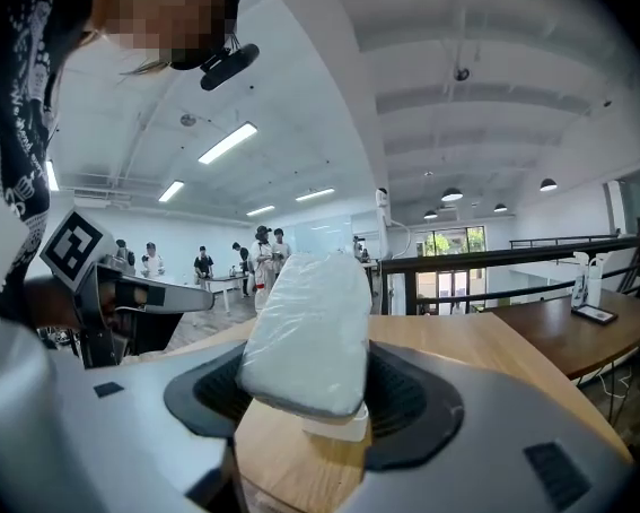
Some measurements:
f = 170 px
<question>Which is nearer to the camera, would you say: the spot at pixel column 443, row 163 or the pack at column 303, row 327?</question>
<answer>The closer one is the pack at column 303, row 327.</answer>
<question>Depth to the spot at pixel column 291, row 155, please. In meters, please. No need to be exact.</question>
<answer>About 3.82 m.</answer>
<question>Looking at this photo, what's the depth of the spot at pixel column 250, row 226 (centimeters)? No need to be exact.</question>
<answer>Close to 606 cm.</answer>
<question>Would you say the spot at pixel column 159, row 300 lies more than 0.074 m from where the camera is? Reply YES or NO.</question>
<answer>YES</answer>
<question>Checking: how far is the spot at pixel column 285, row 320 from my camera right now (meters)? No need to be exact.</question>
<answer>About 0.09 m.</answer>
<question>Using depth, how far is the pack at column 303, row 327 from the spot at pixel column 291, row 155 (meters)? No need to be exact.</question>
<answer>They're about 4.55 m apart.</answer>
